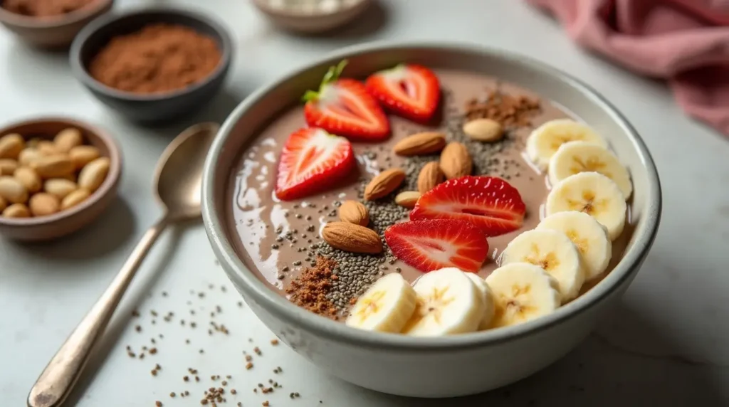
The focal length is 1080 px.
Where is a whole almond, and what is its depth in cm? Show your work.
Pixel: (352, 238)
Edge pixels: (322, 230), (381, 245)
Size in pixels = √((381 − 322)² + (245 − 230)²) = 61 px
Actual size ≈ 2.3 cm
Depth = focal length × actual size ÷ size in pixels = 1080 × 2.3 ÷ 61 = 40.7 cm
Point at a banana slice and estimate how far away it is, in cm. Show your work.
Pixel: (588, 163)
Edge pixels: (552, 156), (629, 174)
Size in pixels = √((629 − 552)² + (174 − 156)²) = 79 px
Actual size ≈ 3.0 cm
Depth = focal length × actual size ÷ size in pixels = 1080 × 3.0 ÷ 79 = 41.0 cm
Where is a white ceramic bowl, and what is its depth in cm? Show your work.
Pixel: (432, 352)
Edge pixels: (210, 240), (651, 243)
Size in pixels = √((651 − 210)² + (243 − 240)²) = 441 px
Actual size ≈ 15.1 cm
Depth = focal length × actual size ÷ size in pixels = 1080 × 15.1 ÷ 441 = 37.0 cm
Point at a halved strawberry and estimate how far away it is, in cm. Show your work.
Pixel: (475, 203)
Edge pixels: (418, 200), (525, 208)
Size in pixels = √((525 − 418)² + (208 − 200)²) = 107 px
Actual size ≈ 4.1 cm
Depth = focal length × actual size ÷ size in pixels = 1080 × 4.1 ÷ 107 = 41.4 cm
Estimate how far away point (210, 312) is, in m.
0.438
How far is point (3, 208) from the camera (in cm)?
46.1
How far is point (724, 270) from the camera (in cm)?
44.5
